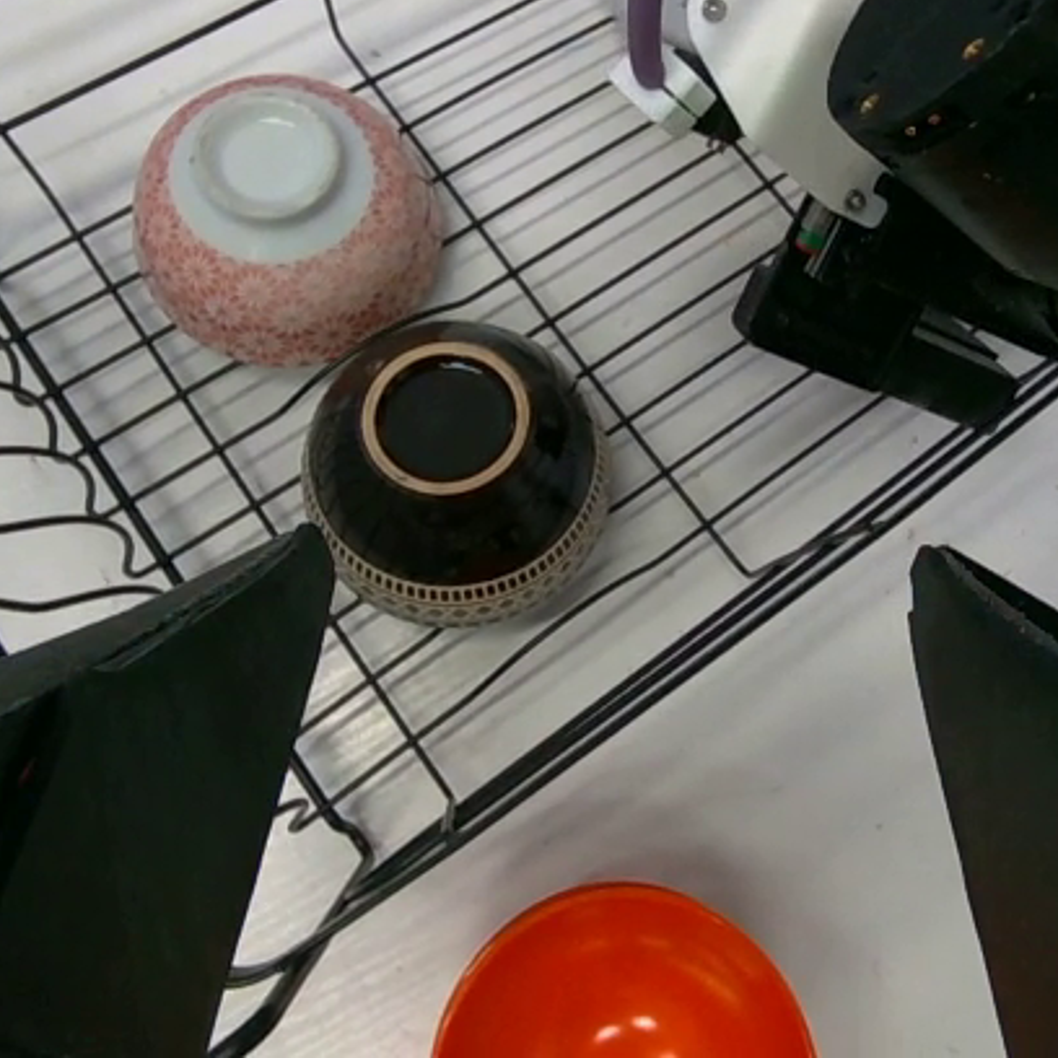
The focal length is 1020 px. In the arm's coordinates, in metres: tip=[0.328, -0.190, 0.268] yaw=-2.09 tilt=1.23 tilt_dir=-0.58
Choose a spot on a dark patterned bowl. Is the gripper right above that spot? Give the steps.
Dark patterned bowl: at (455, 470)
Going straight down, the gripper lands at: (546, 709)
Offset right in the image ≈ -0.035 m
Offset up in the image ≈ 0.065 m
Image right, in the arm's axes = (cos(yaw), sin(yaw)) = (cos(-2.09), sin(-2.09)) = (-0.496, -0.868)
Image up, in the arm's axes = (-sin(yaw), cos(yaw)) = (0.868, -0.496)
Move = offset right · image right + offset up · image up = -0.035 · (-0.496, -0.868) + 0.065 · (0.868, -0.496) = (0.074, -0.002) m
New position = tip + move = (0.328, -0.190) + (0.074, -0.002) = (0.402, -0.192) m
Length of the move = √(0.074² + (-0.002)²) = 0.074 m
Lined up (within 0.02 m)? 0.074 ≥ 0.02, so no
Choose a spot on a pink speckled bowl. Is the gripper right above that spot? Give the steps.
Pink speckled bowl: at (289, 216)
Going straight down, the gripper lands at: (546, 709)
Offset right in the image ≈ -0.100 m
Offset up in the image ≈ 0.156 m
Image right, in the arm's axes = (cos(yaw), sin(yaw)) = (cos(-2.09), sin(-2.09)) = (-0.496, -0.868)
Image up, in the arm's axes = (-sin(yaw), cos(yaw)) = (0.868, -0.496)
Move = offset right · image right + offset up · image up = -0.100 · (-0.496, -0.868) + 0.156 · (0.868, -0.496) = (0.185, 0.009) m
New position = tip + move = (0.328, -0.190) + (0.185, 0.009) = (0.513, -0.181) m
Length of the move = √(0.185² + 0.009²) = 0.185 m
Lined up (within 0.02 m)? 0.185 ≥ 0.02, so no
